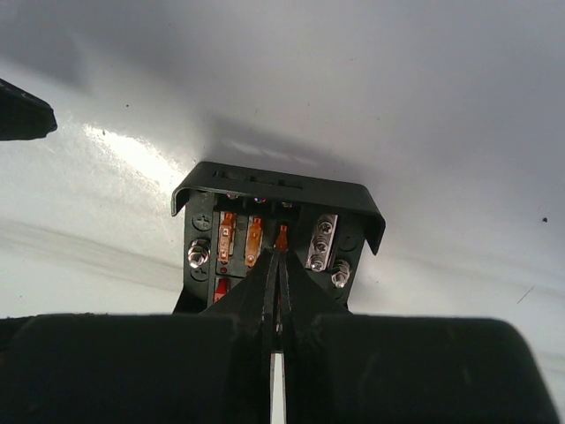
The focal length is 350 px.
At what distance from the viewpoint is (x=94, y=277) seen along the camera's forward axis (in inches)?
7.72

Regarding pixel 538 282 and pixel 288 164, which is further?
pixel 538 282

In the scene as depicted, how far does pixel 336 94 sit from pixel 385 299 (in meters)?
0.116

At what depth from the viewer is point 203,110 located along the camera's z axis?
154mm

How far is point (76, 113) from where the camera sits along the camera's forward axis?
15.6cm

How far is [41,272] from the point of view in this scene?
7.69 inches

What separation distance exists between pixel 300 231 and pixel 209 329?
0.360 ft

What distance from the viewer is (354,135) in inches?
6.18

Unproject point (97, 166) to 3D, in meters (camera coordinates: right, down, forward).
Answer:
(-0.091, -0.023, 0.167)

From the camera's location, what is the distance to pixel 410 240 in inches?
7.09

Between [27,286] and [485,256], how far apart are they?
0.848 ft

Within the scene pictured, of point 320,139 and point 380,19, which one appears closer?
point 380,19

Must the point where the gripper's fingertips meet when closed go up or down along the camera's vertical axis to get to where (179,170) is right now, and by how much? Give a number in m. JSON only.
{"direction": "up", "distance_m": 0.039}

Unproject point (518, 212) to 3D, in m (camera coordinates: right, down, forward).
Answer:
(0.116, -0.001, 0.171)

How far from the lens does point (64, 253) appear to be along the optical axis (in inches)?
7.45

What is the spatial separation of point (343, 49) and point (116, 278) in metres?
0.167

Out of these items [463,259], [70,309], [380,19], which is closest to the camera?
[380,19]

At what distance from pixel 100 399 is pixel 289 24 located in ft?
0.471

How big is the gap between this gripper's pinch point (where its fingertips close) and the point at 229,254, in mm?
20

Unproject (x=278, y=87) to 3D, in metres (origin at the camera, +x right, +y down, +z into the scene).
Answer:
(-0.003, -0.054, 0.149)

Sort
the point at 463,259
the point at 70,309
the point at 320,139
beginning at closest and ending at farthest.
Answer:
1. the point at 320,139
2. the point at 463,259
3. the point at 70,309

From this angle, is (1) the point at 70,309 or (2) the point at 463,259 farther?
(1) the point at 70,309

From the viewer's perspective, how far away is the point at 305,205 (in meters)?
0.135

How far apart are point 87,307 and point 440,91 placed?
0.222m

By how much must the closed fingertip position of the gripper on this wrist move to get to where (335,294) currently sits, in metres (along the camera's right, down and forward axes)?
(0.030, 0.020, 0.015)

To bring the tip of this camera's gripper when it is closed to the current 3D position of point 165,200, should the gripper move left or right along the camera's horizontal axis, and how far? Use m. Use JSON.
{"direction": "left", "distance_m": 0.054}

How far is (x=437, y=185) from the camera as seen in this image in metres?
0.166
